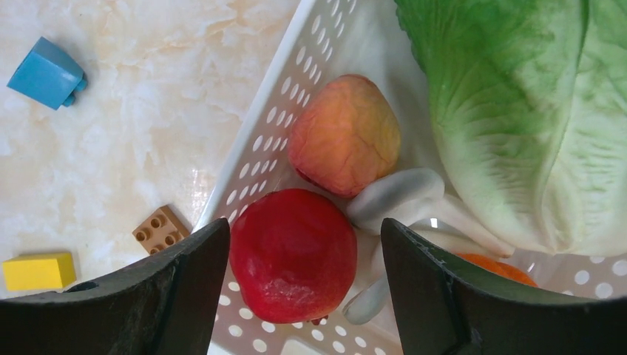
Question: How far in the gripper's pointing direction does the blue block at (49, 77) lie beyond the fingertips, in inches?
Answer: Estimated 4.4 in.

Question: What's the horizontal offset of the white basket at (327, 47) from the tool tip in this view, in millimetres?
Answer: Roughly 12 mm right.

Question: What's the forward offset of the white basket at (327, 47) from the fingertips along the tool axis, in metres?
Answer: Still 0.090 m.

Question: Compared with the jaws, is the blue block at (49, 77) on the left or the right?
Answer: Going by the photo, left.

